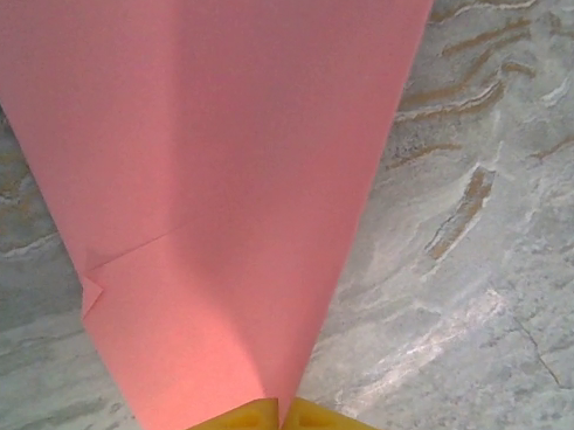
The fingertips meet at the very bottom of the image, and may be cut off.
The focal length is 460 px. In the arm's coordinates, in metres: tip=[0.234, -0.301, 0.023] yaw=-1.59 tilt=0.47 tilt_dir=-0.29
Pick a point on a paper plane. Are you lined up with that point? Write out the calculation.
Paper plane: at (206, 146)
Going straight down, the gripper lands at: (270, 411)
Gap right in the image ≈ -0.014 m
Gap up in the image ≈ 0.057 m
Image right, in the arm's axes = (cos(yaw), sin(yaw)) = (cos(-1.59), sin(-1.59)) = (-0.019, -1.000)
Image up, in the arm's axes = (-sin(yaw), cos(yaw)) = (1.000, -0.019)
Move = gap right × image right + gap up × image up = -0.014 × (-0.019, -1.000) + 0.057 × (1.000, -0.019) = (0.057, 0.013) m
New position = tip + move = (0.234, -0.301) + (0.057, 0.013) = (0.291, -0.288) m
Distance to move = √(0.057² + 0.013²) = 0.058 m
Lined up (within 0.02 m)? 0.058 ≥ 0.02, so no
